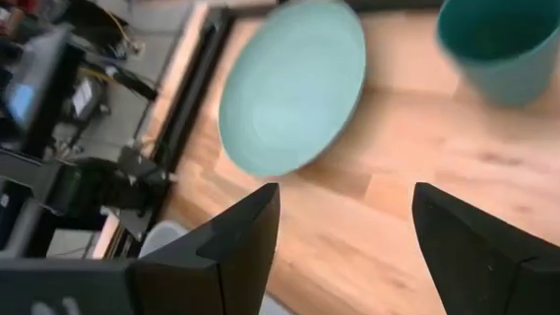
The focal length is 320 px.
[request] From the wrist camera's view, toward which side should the teal cup be moved to get in line with the gripper?
[reply] Left.
[request] If you use the plate at (x=292, y=88) as a reference, is the teal cup on the left or the right in the photo?
[reply] Right.
[request] Relative to the photo, should the plate at (x=292, y=88) be pushed down or up so it arrives at the teal cup?
[reply] Up.
[request] which direction in depth does the teal cup travel to get to the plate at (x=292, y=88): farther from the camera or closer to it?
[reply] Farther.
